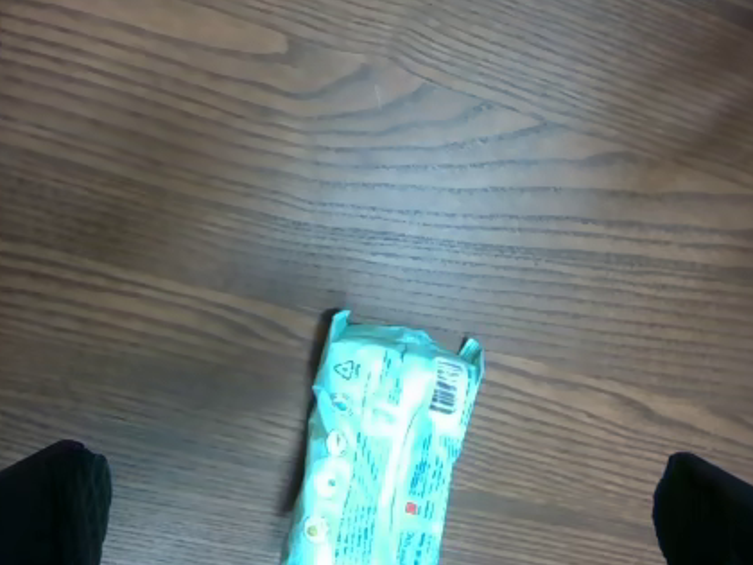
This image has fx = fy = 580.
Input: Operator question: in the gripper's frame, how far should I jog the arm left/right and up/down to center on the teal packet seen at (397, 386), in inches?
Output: right by 0.4, down by 3.6
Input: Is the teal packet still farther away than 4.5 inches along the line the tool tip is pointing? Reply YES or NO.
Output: YES
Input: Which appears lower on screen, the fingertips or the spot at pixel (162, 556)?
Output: the spot at pixel (162, 556)
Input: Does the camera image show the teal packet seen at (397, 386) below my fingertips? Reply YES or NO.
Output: NO
